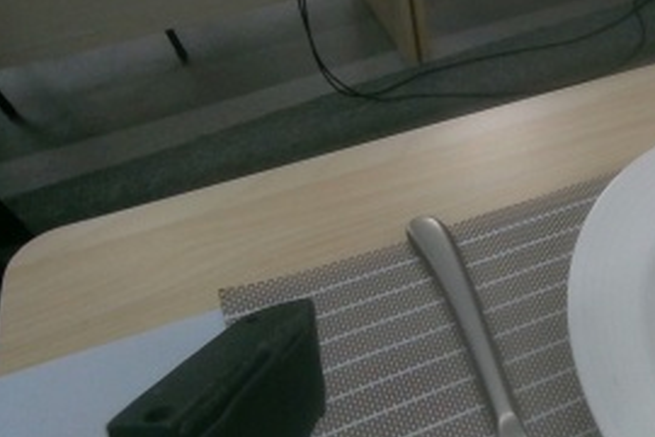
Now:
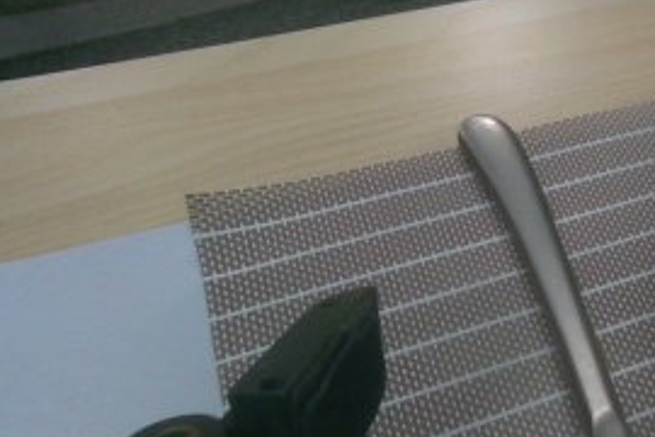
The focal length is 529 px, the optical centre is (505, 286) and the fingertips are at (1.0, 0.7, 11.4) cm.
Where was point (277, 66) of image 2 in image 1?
[282, 190]
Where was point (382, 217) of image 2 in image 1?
[354, 294]
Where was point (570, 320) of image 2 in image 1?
[484, 354]
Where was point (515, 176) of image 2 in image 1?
[446, 257]
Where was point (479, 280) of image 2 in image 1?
[422, 332]
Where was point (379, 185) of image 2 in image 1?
[352, 272]
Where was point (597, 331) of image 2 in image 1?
[506, 361]
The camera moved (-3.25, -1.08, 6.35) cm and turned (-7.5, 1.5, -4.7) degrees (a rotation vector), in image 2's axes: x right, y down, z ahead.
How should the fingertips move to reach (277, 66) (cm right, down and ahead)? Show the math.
Same point in image 1: (282, 190)
Lens distortion: small
Corrected for the turn = (282, 190) rotated by (7.5, -1.5, 4.7) degrees = (269, 95)
Shift in y = 95 − 66 = 29 px
Pixels from centre = 95 − 286 = -191 px
Depth = (focal length × move down − pixels from centre × move ahead) / shift = (529 × (-1.08) − (-191) × 6.35) / 29 = (-571.32 − (-1212.85)) / 29 = 641.53 / 29 = 22.1 cm
Right of the camera = (x − centre x) × depth / focal length = (277 − 505) × 22.1 / 529 = -9.5 cm
Down from the camera = (y − centre y) × depth / focal length = (66 − 286) × 22.1 / 529 = -9.2 cm
From the fingertips = (right, down, depth) − fingertips = (-9.5, -9.2, 22.1) − (1.0, 0.7, 11.4) = (-10.5, -9.9, 10.7) cm
Between the fingers? no
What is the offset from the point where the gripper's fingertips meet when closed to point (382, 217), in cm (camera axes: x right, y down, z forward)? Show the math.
Same point in image 1: (354, 294)
Lens distortion: small
Corrected for the turn = (354, 294) rotated by (7.5, -1.5, 4.7) degrees = (340, 211)
Shift in x = 340 − 382 = -42 px
Pixels from centre = 340 − 505 = -165 px
Depth = (focal length × move right − pixels from centre × move ahead) / shift = (529 × (-3.25) − (-165) × 6.35) / (-42) = (-1719.25 − (-1047.75)) / (-42) = -671.5 / (-42) = 16.0 cm
Right of the camera = (x − centre x) × depth / focal length = (382 − 505) × 16.0 / 529 = -3.7 cm
Down from the camera = (y − centre y) × depth / focal length = (217 − 286) × 16.0 / 529 = -2.1 cm
From the fingertips = (right, down, depth) − fingertips = (-3.7, -2.1, 16.0) − (1.0, 0.7, 11.4) = (-4.7, -2.8, 4.6) cm
Between the fingers? no
